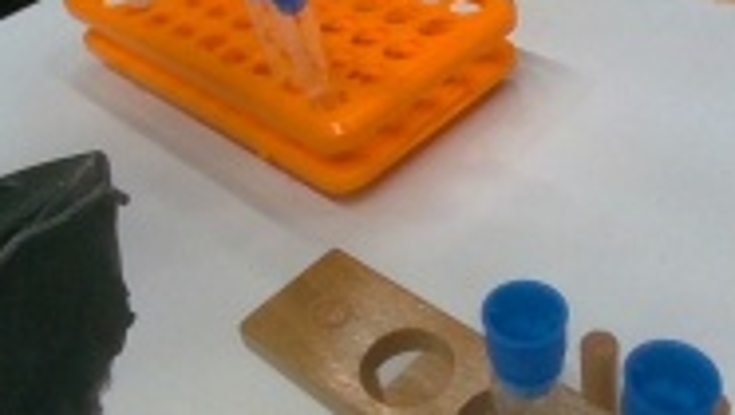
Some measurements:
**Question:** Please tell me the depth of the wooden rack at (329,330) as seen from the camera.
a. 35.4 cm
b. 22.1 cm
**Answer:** b.

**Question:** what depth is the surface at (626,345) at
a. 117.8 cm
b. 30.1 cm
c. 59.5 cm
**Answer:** b.

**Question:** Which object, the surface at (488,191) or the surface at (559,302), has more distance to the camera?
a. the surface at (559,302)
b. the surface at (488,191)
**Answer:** b.

